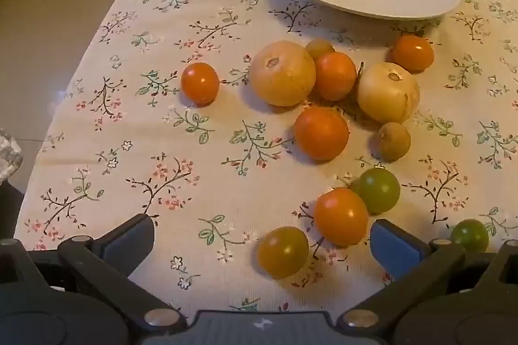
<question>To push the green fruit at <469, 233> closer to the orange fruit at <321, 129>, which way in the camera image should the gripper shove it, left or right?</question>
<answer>left</answer>
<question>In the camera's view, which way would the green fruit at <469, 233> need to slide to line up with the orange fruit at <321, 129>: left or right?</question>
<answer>left</answer>
